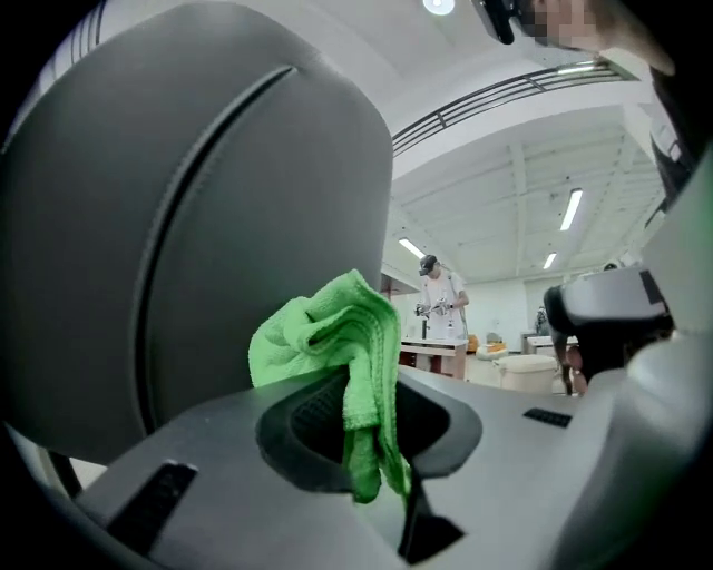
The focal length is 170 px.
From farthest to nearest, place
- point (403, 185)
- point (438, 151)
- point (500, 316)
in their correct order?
point (500, 316)
point (403, 185)
point (438, 151)

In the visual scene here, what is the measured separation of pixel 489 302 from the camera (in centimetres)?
547.7

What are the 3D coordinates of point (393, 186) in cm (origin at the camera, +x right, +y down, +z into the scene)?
(49.1, -135.8, 214.4)

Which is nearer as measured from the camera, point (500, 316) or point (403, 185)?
point (403, 185)

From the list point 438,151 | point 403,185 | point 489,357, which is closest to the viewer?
point 438,151

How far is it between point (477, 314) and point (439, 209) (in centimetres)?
500.3

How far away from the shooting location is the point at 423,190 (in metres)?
2.425

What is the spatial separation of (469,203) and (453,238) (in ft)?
4.065

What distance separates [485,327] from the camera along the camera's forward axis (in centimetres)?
540.1

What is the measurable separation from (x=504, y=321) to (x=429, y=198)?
218.37 inches

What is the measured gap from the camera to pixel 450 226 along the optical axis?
10.473 feet

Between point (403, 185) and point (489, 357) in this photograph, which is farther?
point (489, 357)

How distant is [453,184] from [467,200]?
0.489 meters

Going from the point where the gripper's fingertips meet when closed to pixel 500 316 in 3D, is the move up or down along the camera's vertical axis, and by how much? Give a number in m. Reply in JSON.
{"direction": "down", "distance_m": 1.192}

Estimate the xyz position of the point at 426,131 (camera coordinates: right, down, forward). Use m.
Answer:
(1.071, -2.415, 2.033)

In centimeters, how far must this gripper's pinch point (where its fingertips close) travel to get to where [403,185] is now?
253.5

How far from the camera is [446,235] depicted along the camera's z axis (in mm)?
3531

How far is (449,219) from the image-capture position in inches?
117.92

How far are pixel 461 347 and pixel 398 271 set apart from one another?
510.8cm

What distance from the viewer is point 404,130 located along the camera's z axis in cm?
235.7

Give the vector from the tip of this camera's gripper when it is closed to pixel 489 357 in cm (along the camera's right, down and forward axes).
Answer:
(375.8, 210.7, 378.6)

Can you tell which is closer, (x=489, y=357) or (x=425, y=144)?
(x=425, y=144)

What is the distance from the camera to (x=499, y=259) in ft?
13.584

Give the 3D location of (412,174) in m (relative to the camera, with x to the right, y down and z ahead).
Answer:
(0.700, -1.417, 1.907)

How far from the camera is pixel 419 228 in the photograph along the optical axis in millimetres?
3303

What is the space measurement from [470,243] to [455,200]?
5.425 ft
